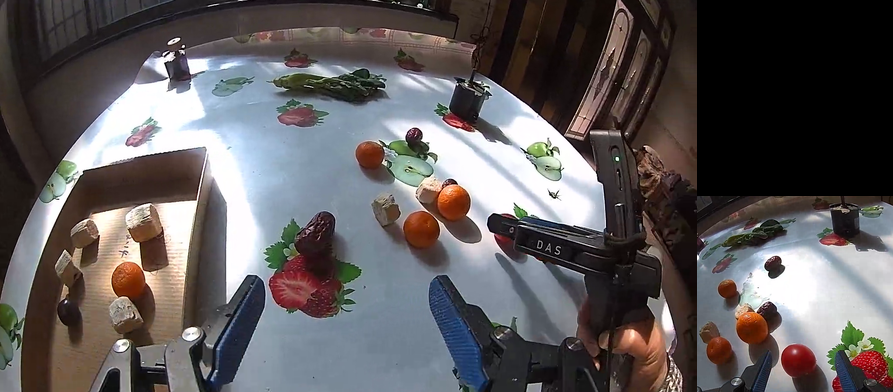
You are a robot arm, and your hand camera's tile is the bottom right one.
Width across the red tomato at (799, 360), please. In centimetres, please.
Around 2.8 cm across.
How far does the red tomato at (799, 360) sit from the dark cylinder at (845, 221)? In centimetres, please.
Just about 25.9 cm.
which one closer to camera, the dark cylinder at (845, 221) or the red tomato at (799, 360)?
The red tomato is nearer the lens.
